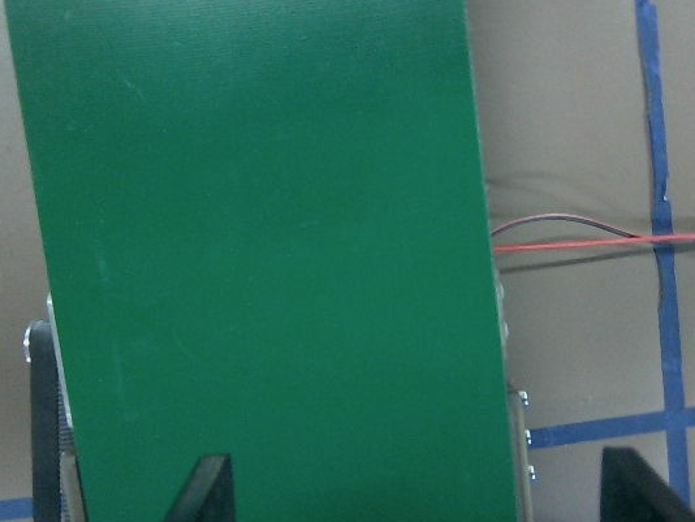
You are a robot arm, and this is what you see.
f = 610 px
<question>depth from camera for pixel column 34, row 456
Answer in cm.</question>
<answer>22.7 cm</answer>
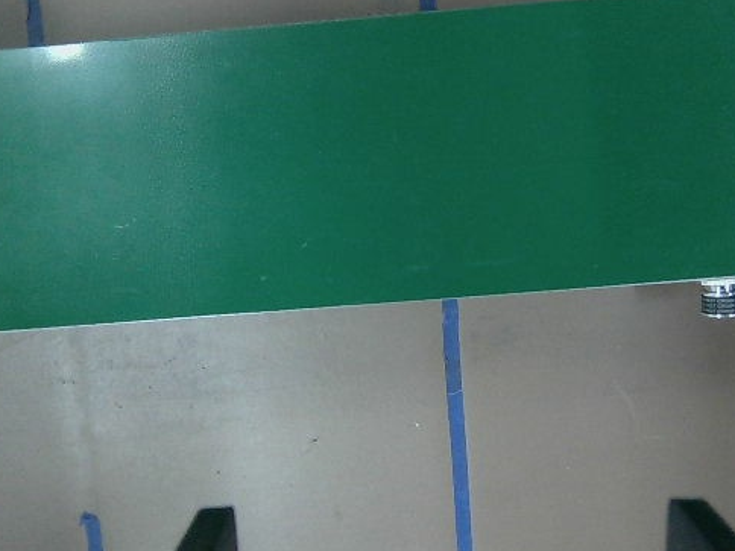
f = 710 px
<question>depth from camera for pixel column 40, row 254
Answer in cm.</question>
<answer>38.3 cm</answer>
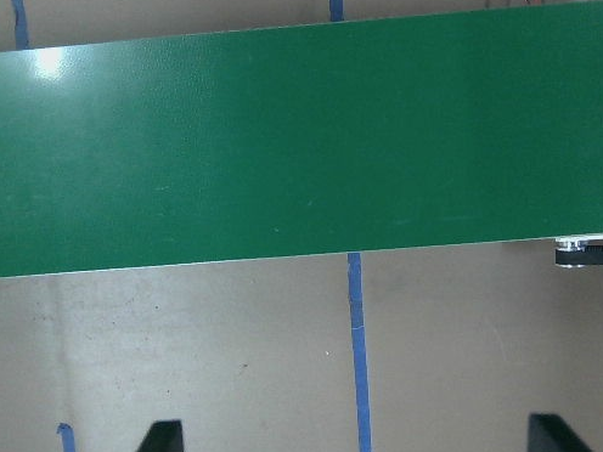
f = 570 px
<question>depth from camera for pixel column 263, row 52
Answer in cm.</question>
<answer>36.1 cm</answer>
